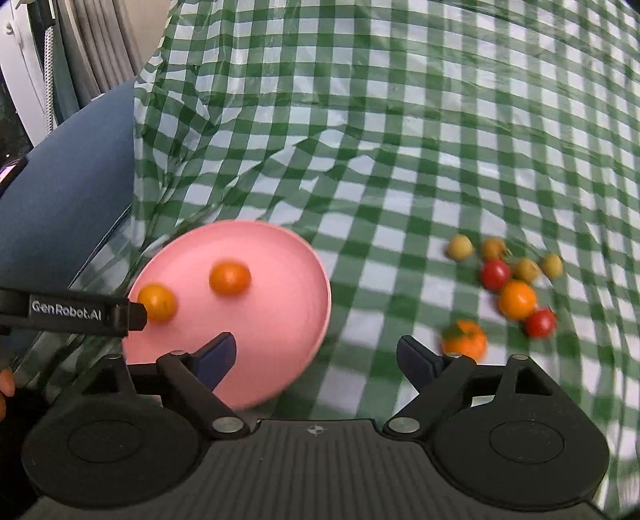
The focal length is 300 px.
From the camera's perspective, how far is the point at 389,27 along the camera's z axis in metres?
0.361

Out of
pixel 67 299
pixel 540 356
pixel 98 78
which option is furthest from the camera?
pixel 98 78

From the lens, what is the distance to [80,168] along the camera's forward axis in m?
0.250

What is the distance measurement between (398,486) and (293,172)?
1.286 ft

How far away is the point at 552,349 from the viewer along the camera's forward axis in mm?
214

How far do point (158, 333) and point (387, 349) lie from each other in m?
0.207

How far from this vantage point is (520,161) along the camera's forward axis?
35.5 cm

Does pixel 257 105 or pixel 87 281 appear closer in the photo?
pixel 87 281

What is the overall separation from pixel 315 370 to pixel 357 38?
19.28 inches

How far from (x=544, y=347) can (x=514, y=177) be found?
259 millimetres

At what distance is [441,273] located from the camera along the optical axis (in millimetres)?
285

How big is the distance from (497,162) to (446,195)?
0.127 m

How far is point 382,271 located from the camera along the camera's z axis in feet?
0.961

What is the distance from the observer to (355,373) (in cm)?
22.9

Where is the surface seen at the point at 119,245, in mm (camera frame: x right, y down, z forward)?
(-244, -28, 306)

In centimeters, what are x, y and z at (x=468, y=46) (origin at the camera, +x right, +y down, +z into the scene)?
(24.6, -36.5, 34.5)

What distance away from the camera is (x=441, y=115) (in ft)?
1.314

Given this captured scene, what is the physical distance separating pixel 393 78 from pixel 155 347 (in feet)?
1.619

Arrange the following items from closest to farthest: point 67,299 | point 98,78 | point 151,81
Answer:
point 67,299, point 151,81, point 98,78

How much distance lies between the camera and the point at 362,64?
1.325ft

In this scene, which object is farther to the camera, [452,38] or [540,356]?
[452,38]

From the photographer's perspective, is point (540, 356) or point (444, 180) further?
point (444, 180)

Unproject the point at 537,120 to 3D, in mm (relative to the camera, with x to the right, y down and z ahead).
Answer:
(356, -239, 344)
